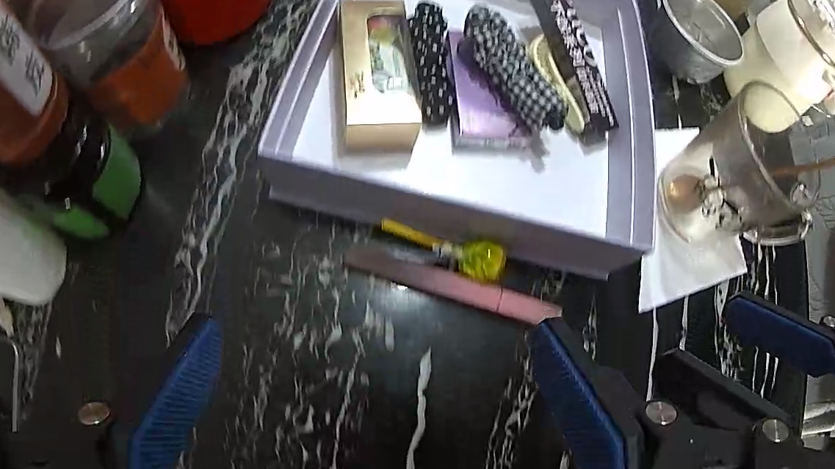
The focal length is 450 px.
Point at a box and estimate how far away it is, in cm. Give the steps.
Location: (376, 82)
Endpoints: (339, 79), (414, 73)
Size in pixels = √((414 - 339)² + (79 - 73)²) = 75 px
Physical size ≈ 4.5 cm
Depth = focal length · physical size / size in pixels = 450 · 4.5 / 75 = 27.0 cm
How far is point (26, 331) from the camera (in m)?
0.230
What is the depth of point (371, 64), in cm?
26.3
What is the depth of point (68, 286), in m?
0.245
